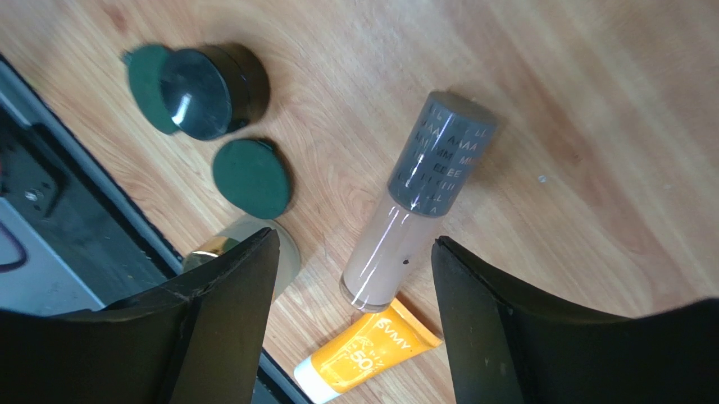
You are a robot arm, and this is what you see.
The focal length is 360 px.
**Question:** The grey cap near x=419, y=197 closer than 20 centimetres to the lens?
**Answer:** Yep.

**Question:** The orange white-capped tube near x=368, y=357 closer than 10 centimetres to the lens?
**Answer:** Nope.

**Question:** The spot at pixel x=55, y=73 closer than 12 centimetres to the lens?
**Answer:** Nope.

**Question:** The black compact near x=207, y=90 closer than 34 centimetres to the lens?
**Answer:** Yep.

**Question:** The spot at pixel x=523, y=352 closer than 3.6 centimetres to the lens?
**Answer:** Nope.

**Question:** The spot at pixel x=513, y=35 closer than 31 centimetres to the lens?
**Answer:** Yep.

